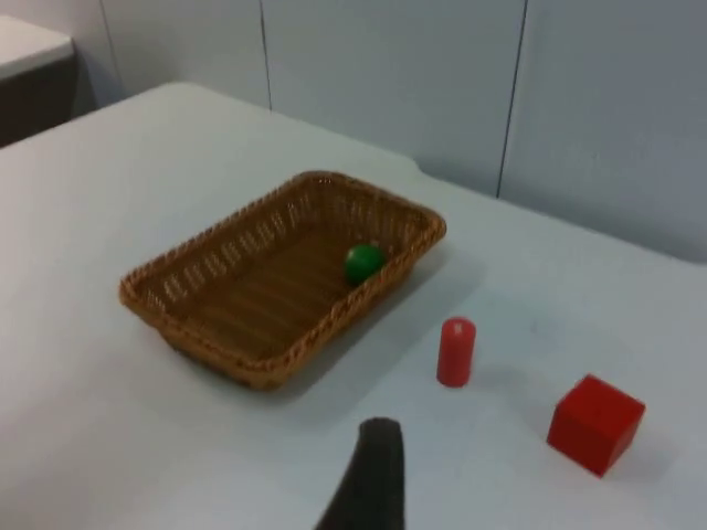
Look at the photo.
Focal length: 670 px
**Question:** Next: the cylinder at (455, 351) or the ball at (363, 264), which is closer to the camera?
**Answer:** the cylinder

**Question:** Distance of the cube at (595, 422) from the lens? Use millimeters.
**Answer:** approximately 499 millimetres

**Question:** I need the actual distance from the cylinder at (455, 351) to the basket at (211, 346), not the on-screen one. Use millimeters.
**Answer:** approximately 201 millimetres

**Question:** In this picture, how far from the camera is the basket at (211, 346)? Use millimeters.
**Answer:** approximately 545 millimetres

